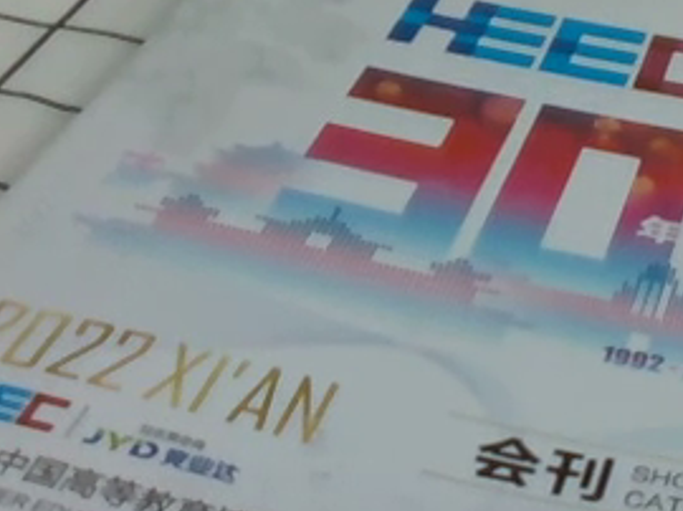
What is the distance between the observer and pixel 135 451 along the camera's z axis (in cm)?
32.4

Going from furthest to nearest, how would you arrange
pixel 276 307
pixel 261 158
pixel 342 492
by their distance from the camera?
pixel 261 158 > pixel 276 307 > pixel 342 492

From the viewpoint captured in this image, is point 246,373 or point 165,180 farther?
point 165,180

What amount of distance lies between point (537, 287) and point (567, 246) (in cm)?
1.8

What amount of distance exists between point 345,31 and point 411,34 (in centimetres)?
1.9

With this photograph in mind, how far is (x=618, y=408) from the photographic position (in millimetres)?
333

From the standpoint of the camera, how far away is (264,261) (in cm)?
37.2

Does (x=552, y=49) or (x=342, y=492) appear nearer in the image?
(x=342, y=492)

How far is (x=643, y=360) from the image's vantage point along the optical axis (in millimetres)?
345

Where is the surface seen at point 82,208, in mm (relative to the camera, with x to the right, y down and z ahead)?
(-64, -11, 388)

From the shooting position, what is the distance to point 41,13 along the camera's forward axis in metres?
0.487

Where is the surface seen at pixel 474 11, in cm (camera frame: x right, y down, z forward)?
(4.0, -7.4, 46.8)

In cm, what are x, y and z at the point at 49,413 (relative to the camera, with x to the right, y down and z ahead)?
(-6.2, 3.4, 33.2)

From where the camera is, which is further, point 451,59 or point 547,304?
point 451,59

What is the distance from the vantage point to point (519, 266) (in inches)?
14.63

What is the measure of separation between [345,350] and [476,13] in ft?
0.518

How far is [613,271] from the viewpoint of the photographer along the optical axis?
371 mm

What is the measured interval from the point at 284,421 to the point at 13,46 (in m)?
0.190

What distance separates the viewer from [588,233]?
0.383 meters

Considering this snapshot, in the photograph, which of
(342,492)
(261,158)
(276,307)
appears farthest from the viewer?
(261,158)

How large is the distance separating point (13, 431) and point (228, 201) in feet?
0.297

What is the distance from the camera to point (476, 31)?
459 mm

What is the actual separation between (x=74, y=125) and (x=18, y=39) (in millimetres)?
69
